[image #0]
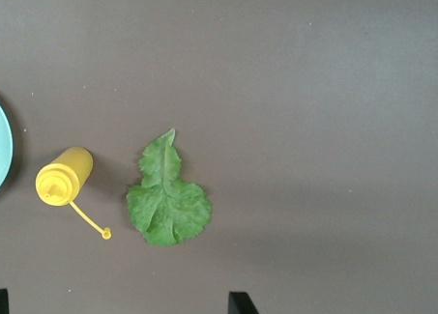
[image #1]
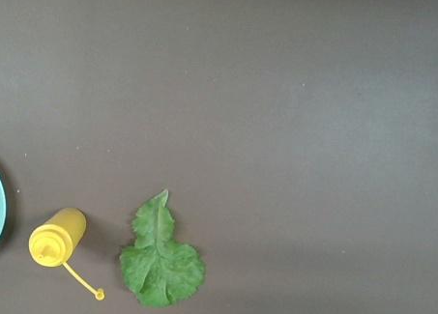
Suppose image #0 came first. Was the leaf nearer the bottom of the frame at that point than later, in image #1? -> No.
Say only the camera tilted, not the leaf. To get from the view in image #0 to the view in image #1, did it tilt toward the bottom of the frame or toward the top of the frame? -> Toward the top of the frame.
